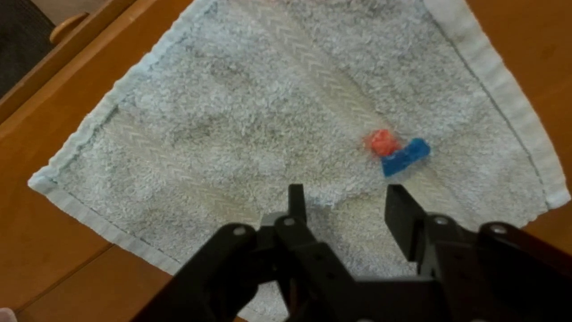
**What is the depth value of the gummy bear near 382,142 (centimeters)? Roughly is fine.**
19 cm

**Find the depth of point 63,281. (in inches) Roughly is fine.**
8 in

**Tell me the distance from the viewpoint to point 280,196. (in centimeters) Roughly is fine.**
20 cm

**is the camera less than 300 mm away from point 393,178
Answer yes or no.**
Yes

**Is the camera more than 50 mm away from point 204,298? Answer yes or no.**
Yes

